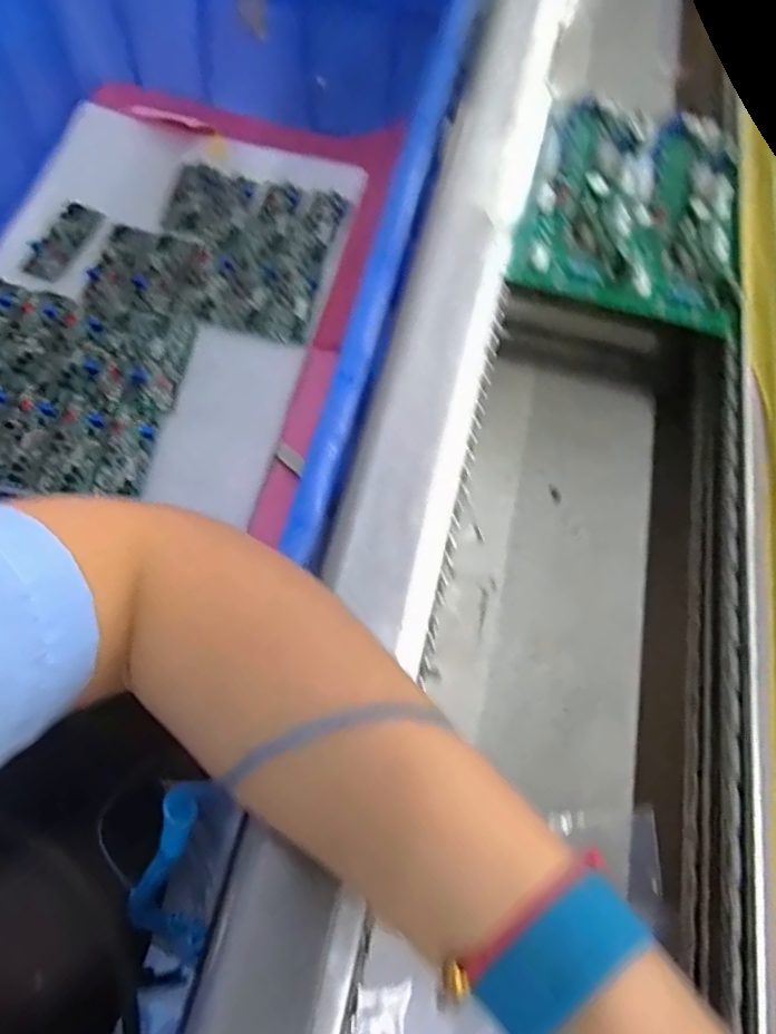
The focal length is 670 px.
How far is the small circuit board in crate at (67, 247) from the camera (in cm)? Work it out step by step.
Edges: (87, 207), (31, 277)
Real span ≈ 7.6 cm
Span in pixels = √((87 - 31)² + (277 - 207)²) = 90 px
Distance = focal length · real span / span in pixels = 670 · 7.6 / 90 = 56.6 cm
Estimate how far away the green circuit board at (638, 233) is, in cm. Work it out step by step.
Edges: (514, 236), (739, 291)
Real span ≈ 14.4 cm
Span in pixels = √((739 - 514)² + (291 - 236)²) = 232 px
Distance = focal length · real span / span in pixels = 670 · 14.4 / 232 = 41.6 cm
